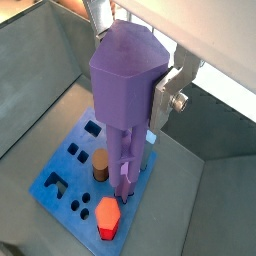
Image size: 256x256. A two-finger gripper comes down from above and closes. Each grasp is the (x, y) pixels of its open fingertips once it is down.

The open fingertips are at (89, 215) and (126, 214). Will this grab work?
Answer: Yes

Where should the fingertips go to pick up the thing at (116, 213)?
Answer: [[90, 219], [125, 215]]

